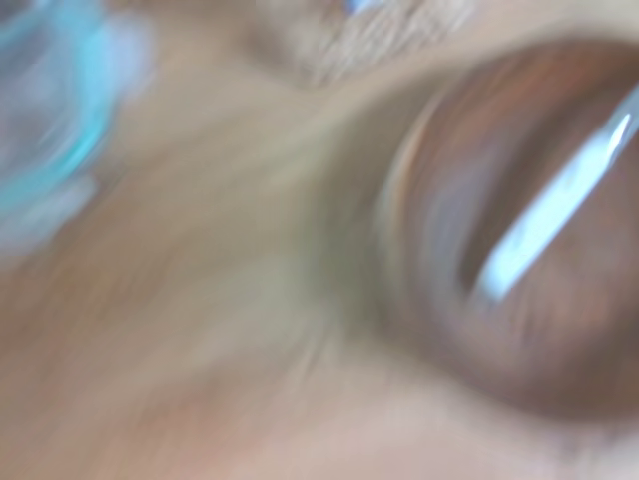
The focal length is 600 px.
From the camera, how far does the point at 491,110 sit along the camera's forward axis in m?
0.319

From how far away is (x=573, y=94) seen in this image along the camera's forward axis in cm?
31.2

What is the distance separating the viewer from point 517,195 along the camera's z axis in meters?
0.317

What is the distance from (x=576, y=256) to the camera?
30.4 centimetres
